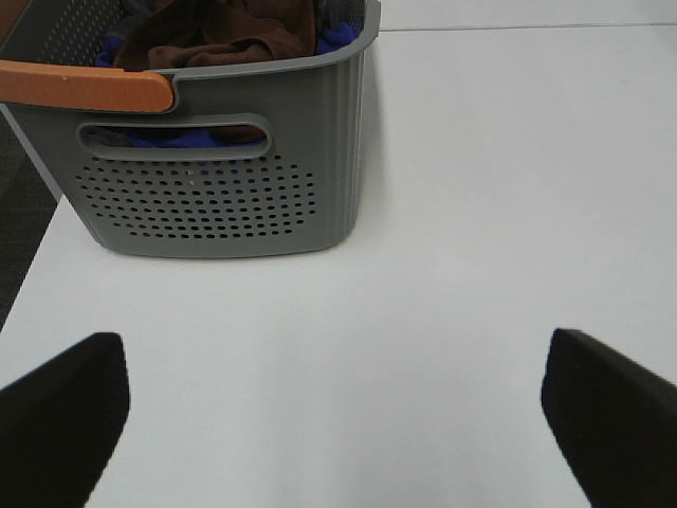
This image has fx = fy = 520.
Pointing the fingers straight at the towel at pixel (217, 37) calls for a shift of 99 millimeters left and 67 millimeters up.
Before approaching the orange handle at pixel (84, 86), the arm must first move 138 millimeters left and 44 millimeters up.
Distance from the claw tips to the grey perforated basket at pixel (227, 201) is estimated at 289 millimeters.
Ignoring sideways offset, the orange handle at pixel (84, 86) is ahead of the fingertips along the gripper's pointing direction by 204 millimeters.
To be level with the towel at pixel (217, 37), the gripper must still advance 394 millimeters.
